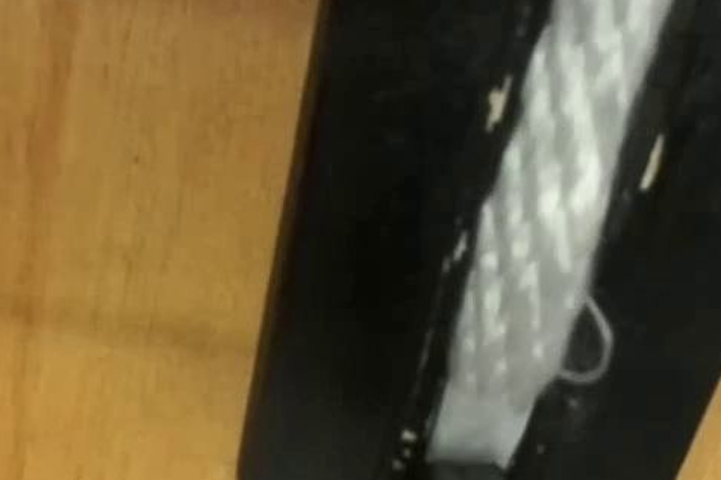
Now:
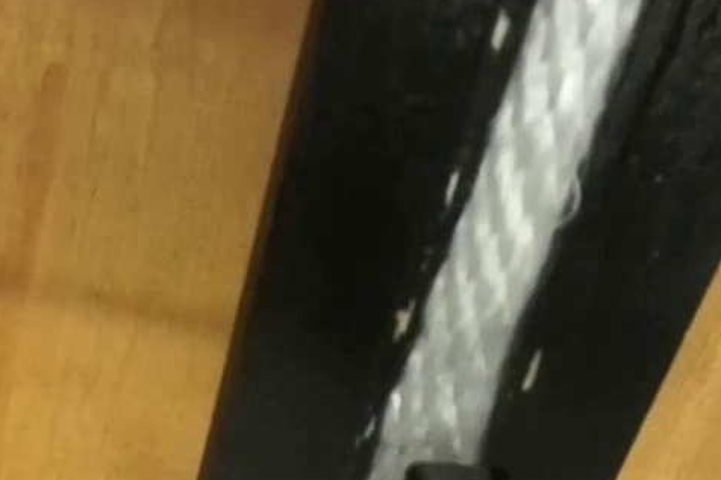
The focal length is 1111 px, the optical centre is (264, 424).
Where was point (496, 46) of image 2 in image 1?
out of view
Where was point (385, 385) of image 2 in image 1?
[472, 188]
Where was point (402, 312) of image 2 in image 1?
[489, 91]
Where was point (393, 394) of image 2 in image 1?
[481, 199]
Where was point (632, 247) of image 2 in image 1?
out of view
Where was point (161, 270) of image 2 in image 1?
[206, 124]
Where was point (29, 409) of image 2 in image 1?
[68, 297]
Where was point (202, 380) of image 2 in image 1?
[257, 255]
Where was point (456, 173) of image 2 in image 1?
out of view
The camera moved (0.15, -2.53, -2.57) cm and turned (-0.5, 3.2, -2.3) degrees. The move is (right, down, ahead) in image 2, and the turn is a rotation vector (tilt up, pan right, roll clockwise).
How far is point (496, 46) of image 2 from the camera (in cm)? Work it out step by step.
Same point in image 1: out of view, so can't triangulate
Depth by eye: about 14.5 cm
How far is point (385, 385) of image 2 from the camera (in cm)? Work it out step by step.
Same point in image 1: (472, 188)
Lens distortion: small
Corrected for the turn = (472, 188) rotated by (0.5, -3.2, 2.3) degrees = (418, 187)
Disparity in y = 187 - 385 = -198 px
Pixels from centre = 187 - 424 = -237 px
Depth = (focal length * move down - pixels from centre * move ahead) / disparity = (1111 * (-2.53) - (-237) * (-2.57)) / (-198) = (-2810.83 - 609.09) / (-198) = -3419.92 / (-198) = 17.3 cm
